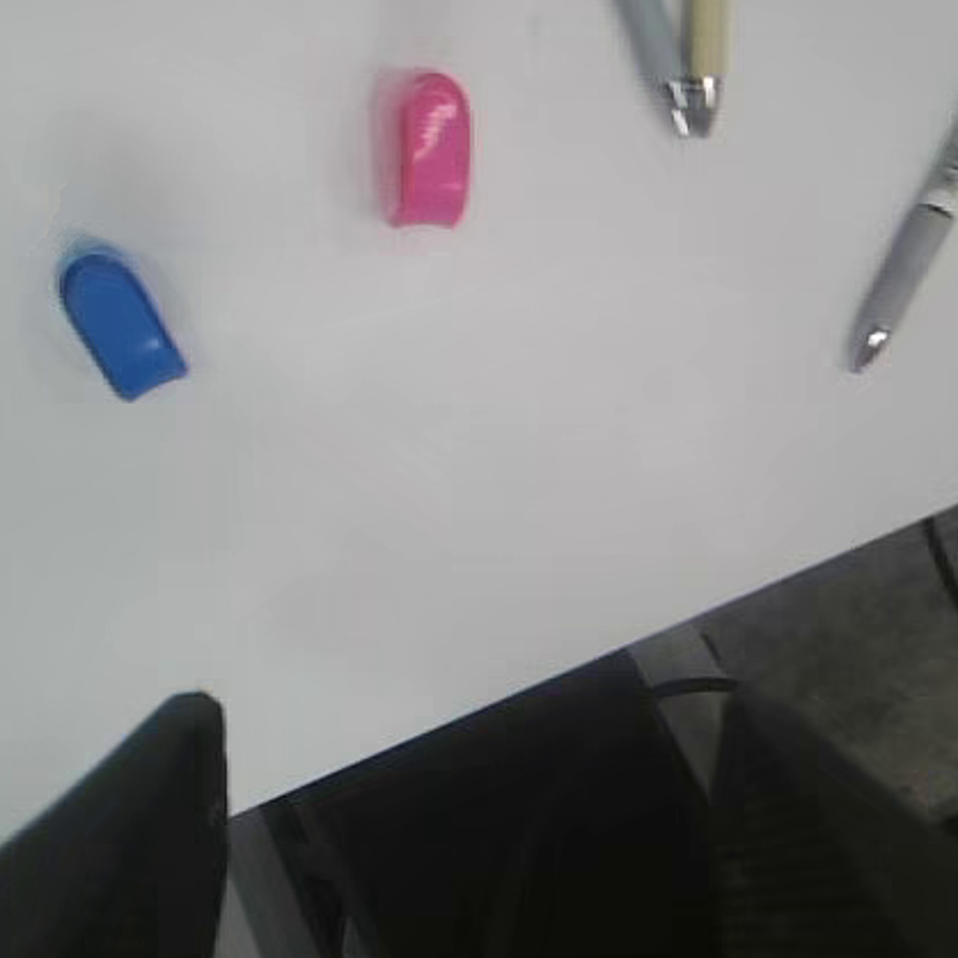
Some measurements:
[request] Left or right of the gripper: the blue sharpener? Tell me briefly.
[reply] Left, I think.
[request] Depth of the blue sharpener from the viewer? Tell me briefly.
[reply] 0.265 meters or so.
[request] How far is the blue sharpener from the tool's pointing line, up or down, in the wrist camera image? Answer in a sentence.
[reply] Jog 0.015 meters up.
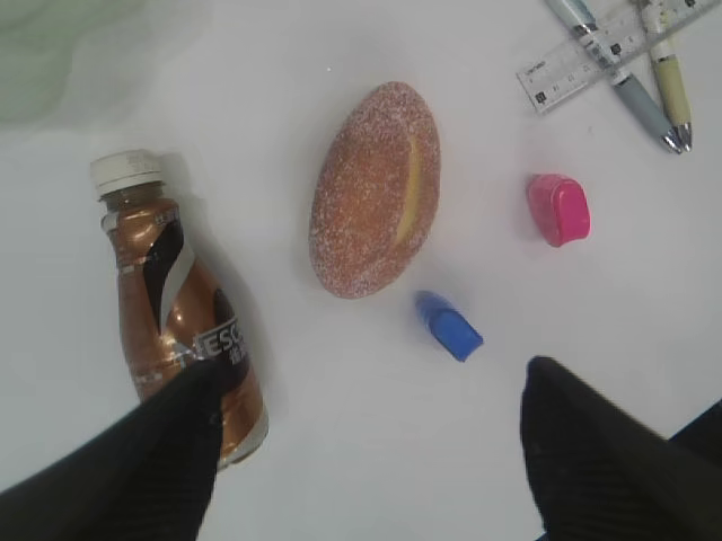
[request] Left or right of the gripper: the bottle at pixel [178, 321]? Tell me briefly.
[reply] Left, I think.
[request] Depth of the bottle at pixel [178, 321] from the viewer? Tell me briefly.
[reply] 0.271 meters or so.
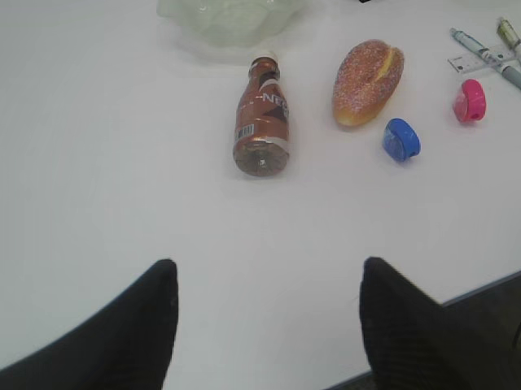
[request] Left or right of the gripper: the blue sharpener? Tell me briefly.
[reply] Right, I think.
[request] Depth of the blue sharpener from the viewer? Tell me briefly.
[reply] 0.390 meters or so.
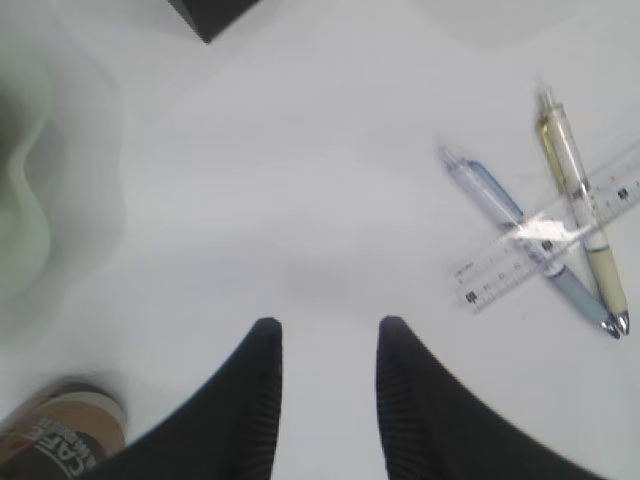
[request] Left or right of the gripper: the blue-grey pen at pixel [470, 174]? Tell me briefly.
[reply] Right, I think.
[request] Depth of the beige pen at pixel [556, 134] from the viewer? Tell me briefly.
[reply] 0.270 meters or so.
